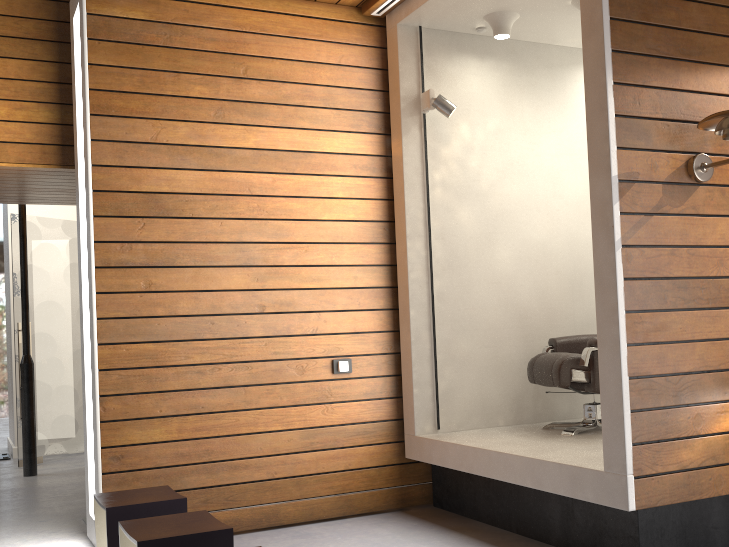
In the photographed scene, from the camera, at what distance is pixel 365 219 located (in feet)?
17.6

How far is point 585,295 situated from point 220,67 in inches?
106

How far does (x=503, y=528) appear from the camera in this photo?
4.66 metres

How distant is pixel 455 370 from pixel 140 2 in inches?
107

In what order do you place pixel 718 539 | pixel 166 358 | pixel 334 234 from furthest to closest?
pixel 334 234 → pixel 166 358 → pixel 718 539

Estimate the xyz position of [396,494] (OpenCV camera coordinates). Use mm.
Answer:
(193, 1331, 5293)

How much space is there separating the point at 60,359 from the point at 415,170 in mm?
4841

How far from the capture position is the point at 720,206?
3.79 m

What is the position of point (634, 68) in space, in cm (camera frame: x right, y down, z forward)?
(112, -85, 364)

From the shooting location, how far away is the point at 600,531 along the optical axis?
3920 millimetres

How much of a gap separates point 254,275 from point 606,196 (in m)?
2.20

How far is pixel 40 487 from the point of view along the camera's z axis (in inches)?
275

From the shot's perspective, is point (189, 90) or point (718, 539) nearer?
point (718, 539)

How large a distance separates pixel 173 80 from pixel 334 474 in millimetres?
2396

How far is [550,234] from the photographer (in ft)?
18.6

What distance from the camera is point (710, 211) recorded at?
3760 millimetres

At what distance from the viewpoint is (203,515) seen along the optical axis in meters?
3.54

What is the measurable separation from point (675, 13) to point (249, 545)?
10.9 ft

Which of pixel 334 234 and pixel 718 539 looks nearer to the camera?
pixel 718 539

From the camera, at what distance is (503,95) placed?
18.4 ft

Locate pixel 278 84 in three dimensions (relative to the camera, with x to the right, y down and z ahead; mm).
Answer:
(-494, -1091, 5196)

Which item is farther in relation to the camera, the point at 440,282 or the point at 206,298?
the point at 440,282

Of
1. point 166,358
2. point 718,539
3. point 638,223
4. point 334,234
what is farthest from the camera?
point 334,234
